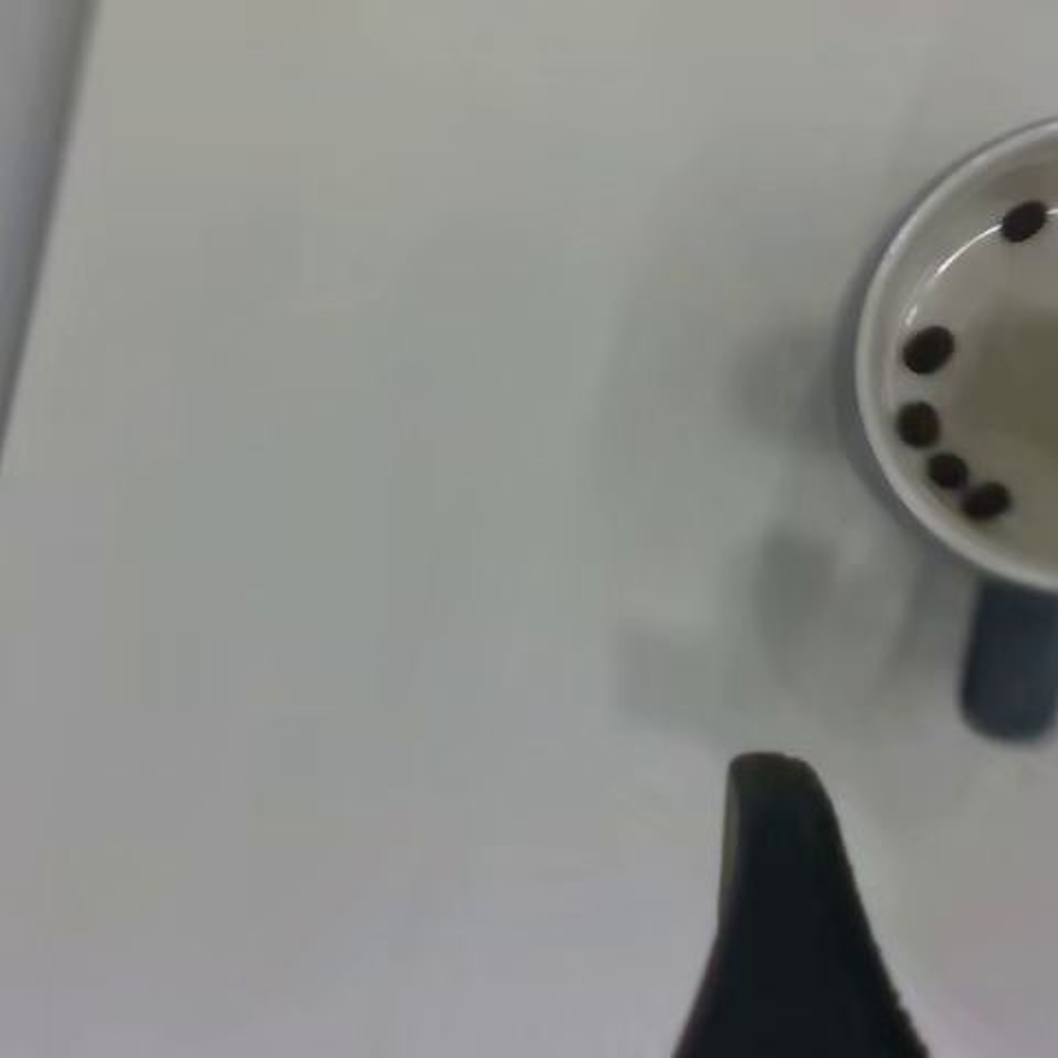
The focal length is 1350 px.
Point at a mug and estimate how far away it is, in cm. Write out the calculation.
Location: (1041, 329)
Opposite edges: (1037, 124), (1037, 735)
Size in pixels = 735 - 124 = 611 px
Physical size ≈ 13.0 cm
Distance from the camera = focal length · physical size / size in pixels = 1350 · 13.0 / 611 = 28.7 cm
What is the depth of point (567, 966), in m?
0.370
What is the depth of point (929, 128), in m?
0.326
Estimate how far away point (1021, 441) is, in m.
0.318
